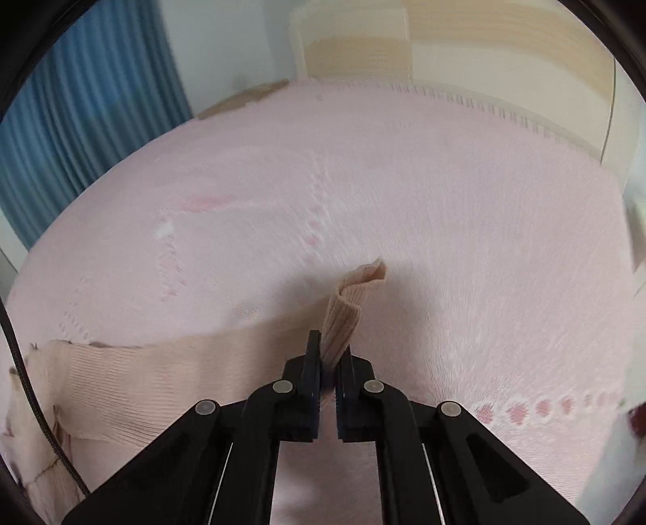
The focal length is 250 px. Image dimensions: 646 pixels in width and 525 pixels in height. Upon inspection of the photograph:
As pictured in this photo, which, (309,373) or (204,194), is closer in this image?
(309,373)

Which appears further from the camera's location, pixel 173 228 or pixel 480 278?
pixel 173 228

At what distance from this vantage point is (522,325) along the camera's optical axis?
15.3cm

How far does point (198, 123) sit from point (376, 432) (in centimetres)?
121.9

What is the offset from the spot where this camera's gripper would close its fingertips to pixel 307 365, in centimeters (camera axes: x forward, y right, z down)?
(-4.1, -0.9, -0.3)

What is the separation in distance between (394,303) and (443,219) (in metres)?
0.12

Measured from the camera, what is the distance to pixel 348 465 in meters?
0.12

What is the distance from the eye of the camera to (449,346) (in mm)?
157

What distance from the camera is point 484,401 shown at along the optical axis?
0.413ft

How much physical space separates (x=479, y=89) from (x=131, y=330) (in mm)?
1128

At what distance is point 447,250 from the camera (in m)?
0.21

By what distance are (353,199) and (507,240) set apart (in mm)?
179

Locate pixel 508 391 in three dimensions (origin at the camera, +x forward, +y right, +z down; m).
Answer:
(0.125, 0.124, 0.080)

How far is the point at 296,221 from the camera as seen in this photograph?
0.27 meters

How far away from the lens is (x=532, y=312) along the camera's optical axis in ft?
0.51

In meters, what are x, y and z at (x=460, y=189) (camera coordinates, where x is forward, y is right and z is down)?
(0.272, 0.168, -0.108)

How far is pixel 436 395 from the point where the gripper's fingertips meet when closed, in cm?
8.0

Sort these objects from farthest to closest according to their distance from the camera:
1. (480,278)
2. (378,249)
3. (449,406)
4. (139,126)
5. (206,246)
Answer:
1. (139,126)
2. (206,246)
3. (378,249)
4. (480,278)
5. (449,406)

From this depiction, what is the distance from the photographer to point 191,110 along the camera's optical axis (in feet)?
4.59

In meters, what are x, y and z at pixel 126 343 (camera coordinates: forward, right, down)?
(0.189, -0.209, 0.072)

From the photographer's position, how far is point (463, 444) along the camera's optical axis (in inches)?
1.85

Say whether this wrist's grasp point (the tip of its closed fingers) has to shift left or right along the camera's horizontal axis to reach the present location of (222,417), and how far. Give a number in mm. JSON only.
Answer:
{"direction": "left", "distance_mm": 34}

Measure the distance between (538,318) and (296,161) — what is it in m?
0.38

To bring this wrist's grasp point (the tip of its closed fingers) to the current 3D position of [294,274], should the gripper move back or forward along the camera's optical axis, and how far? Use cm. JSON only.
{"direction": "forward", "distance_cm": 8.9}

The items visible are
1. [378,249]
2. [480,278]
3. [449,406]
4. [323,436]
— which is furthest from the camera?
[378,249]

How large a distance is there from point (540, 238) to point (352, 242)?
0.718 feet

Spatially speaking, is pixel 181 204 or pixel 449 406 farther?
pixel 181 204
